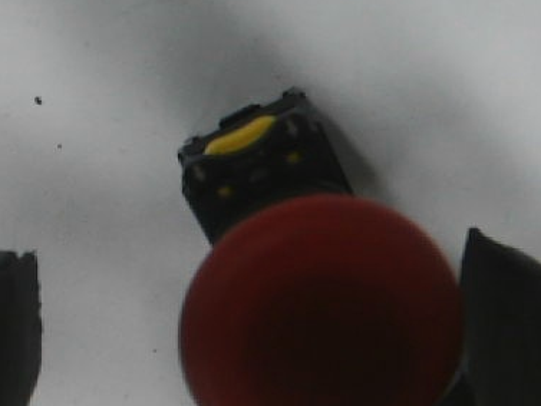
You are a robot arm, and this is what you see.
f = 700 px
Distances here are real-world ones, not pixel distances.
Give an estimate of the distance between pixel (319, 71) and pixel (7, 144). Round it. Straight-line distance, pixel (319, 71) to pixel (7, 144): 3 inches.
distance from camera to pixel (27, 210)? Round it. The range from the camera to pixel (27, 210) is 6 inches.
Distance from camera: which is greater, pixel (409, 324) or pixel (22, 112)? Of pixel (409, 324) and pixel (22, 112), the camera is farther from pixel (22, 112).
